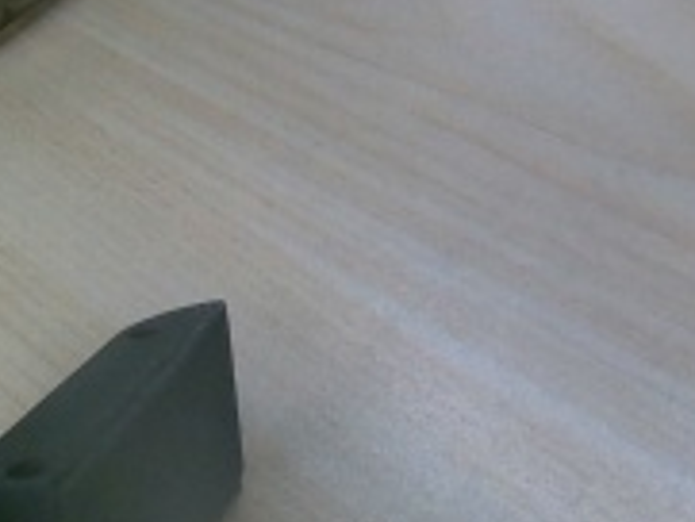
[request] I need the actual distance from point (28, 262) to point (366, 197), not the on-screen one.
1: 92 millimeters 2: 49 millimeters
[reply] 2: 49 millimeters
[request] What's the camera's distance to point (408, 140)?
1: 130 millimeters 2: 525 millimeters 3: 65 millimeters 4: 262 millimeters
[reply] 1: 130 millimeters
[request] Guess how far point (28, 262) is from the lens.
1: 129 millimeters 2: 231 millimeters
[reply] 1: 129 millimeters
